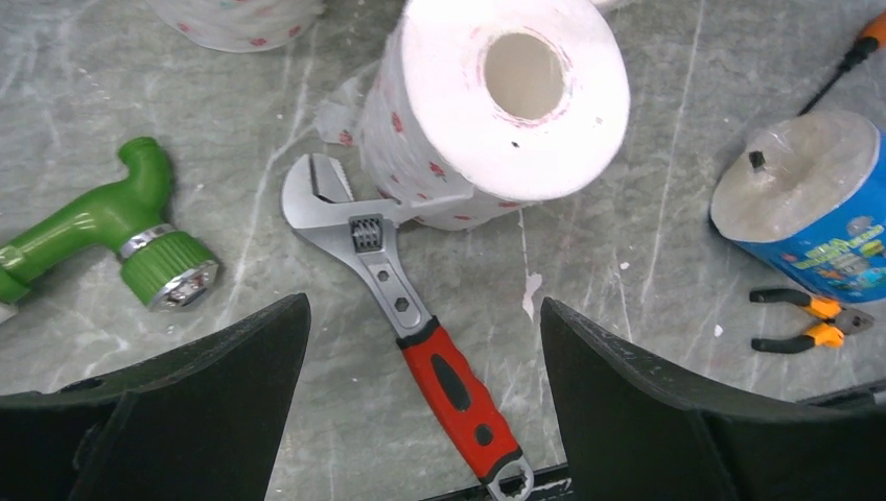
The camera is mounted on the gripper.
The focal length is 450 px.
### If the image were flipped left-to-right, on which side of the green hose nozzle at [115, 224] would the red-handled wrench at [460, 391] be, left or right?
left

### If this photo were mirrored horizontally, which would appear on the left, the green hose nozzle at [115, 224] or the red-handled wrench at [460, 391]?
the red-handled wrench

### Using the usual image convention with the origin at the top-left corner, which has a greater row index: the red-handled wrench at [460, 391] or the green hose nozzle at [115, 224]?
the red-handled wrench

